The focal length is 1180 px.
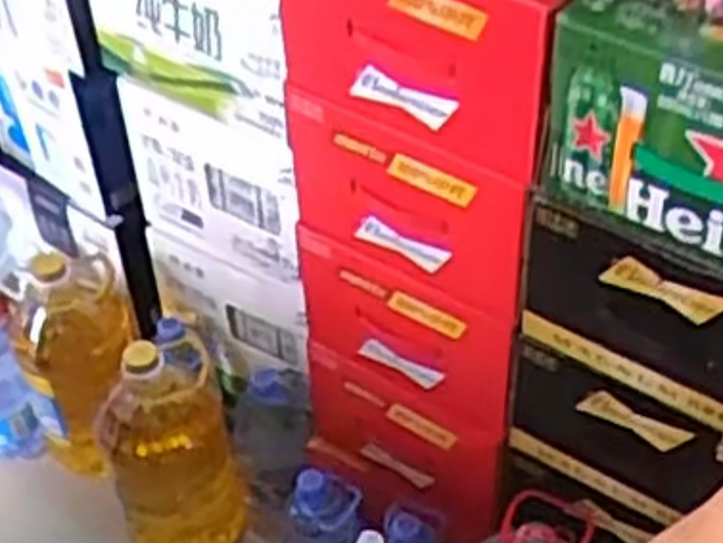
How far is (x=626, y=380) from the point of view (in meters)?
1.083

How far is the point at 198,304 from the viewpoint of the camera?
1.616 metres

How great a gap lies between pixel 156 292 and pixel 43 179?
23.3cm

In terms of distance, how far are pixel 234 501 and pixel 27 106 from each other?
606 millimetres

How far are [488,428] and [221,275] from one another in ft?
1.460

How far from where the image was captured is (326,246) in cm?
125.2

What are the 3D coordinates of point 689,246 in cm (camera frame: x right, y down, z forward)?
(26.3, -2.0, 94.6)

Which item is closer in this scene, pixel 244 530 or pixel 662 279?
pixel 662 279

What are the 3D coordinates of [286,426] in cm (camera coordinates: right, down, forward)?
(-9.9, 20.7, 156.8)

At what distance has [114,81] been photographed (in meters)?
1.514

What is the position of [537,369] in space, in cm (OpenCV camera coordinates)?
(17.2, 9.6, 114.6)

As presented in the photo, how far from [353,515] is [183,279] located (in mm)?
427

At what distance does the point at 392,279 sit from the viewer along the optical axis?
4.012 feet

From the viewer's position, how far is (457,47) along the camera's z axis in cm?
99.8

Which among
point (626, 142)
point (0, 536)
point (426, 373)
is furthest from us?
point (0, 536)

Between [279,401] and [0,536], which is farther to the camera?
[0,536]

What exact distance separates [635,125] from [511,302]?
0.272 metres

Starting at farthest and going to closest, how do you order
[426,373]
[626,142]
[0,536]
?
[0,536]
[426,373]
[626,142]

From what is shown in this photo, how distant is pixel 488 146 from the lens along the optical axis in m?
1.038

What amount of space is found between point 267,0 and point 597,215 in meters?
0.451

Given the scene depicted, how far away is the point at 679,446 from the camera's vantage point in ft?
3.574

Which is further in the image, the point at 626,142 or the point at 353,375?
the point at 353,375

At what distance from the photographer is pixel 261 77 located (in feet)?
4.290
